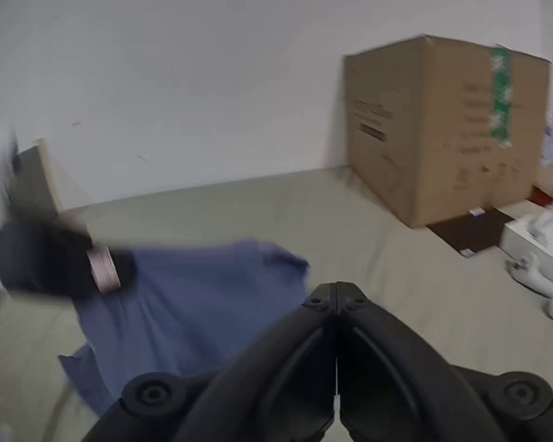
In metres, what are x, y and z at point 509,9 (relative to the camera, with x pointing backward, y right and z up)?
(-0.706, 1.238, 1.151)

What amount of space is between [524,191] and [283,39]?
3.518 feet

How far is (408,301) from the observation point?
436 mm

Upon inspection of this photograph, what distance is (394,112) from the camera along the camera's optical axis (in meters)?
0.613

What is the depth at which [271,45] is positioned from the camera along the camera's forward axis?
0.895 meters

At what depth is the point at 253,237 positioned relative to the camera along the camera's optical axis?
72.4 centimetres

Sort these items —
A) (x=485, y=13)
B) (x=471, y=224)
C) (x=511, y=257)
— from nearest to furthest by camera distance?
(x=511, y=257) → (x=471, y=224) → (x=485, y=13)

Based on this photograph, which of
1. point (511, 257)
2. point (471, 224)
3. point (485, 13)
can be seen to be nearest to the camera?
point (511, 257)

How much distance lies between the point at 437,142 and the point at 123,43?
1228 mm

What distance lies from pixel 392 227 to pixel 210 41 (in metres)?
0.957

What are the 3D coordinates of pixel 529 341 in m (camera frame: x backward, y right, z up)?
(-0.267, 0.385, -0.225)

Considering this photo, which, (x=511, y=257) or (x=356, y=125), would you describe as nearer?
(x=511, y=257)

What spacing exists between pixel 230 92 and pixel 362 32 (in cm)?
61.2

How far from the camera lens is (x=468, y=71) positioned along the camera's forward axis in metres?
0.426

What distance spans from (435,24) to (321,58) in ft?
1.967

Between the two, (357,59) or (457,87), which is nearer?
(457,87)

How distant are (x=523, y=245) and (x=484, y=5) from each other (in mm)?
1312

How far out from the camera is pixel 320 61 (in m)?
0.933

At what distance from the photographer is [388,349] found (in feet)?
0.217

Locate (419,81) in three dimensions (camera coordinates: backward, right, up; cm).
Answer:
(-46.2, 30.6, 30.3)

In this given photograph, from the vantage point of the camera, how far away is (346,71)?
933mm

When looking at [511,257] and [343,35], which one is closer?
[511,257]

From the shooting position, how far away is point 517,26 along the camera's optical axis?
0.754 m
